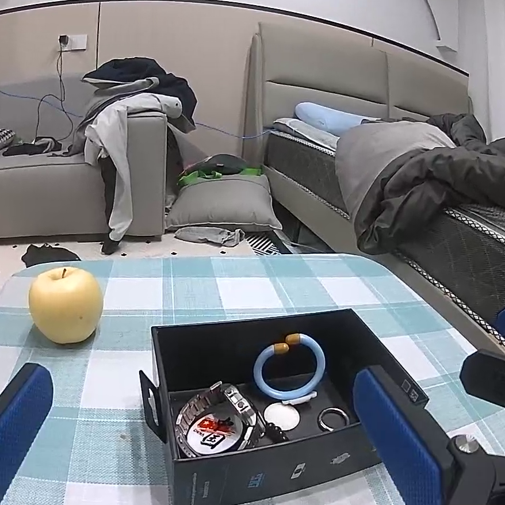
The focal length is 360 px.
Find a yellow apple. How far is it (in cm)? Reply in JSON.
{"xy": [65, 304], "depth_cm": 30.4}
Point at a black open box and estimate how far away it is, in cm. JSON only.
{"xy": [259, 477], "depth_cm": 18.2}
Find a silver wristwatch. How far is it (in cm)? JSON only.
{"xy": [241, 401], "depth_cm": 22.8}
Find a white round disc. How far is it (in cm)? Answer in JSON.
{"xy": [282, 417], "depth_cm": 26.6}
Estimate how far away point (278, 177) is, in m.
1.623
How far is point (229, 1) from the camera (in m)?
1.581
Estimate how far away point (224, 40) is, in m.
1.678
